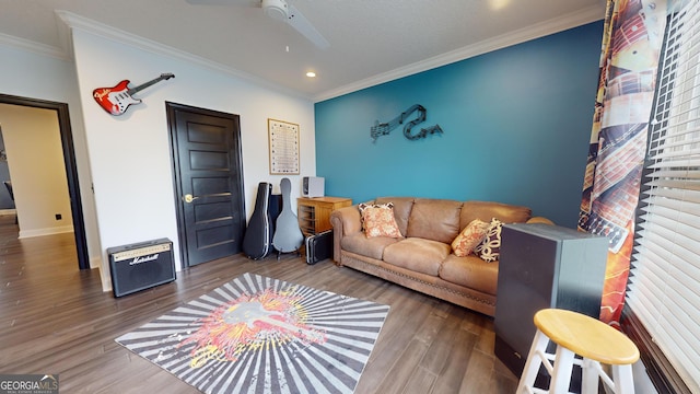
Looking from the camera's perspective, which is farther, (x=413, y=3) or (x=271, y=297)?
(x=271, y=297)

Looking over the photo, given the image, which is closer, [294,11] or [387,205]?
[294,11]

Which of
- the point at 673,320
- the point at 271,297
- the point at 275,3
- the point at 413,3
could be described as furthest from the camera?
the point at 271,297

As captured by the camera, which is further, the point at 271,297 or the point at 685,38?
the point at 271,297

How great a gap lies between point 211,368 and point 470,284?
6.34 ft

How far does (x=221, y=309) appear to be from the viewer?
6.59ft

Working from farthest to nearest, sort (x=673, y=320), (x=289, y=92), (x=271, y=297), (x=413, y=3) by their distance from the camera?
(x=289, y=92) → (x=271, y=297) → (x=413, y=3) → (x=673, y=320)

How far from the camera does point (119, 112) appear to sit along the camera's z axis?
225 cm

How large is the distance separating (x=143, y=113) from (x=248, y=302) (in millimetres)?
2258

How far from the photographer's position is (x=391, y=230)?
2.79 m

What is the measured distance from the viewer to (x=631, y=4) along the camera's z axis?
3.73 feet

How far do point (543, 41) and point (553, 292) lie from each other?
232 cm

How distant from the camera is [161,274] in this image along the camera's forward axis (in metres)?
2.41

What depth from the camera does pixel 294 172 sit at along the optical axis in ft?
13.0

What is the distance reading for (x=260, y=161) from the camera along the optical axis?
3488 millimetres

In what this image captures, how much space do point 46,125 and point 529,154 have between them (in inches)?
300

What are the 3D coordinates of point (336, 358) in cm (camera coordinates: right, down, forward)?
(-9, 104, 149)

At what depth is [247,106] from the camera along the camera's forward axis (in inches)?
129

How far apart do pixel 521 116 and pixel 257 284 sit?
3216 mm

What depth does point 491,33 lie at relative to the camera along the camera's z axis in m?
2.23

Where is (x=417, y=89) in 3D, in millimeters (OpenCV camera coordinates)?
(855, -1369, 2924)

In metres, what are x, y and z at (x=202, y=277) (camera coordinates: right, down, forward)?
(-1.66, 0.91, 2.59)

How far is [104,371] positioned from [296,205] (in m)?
2.88
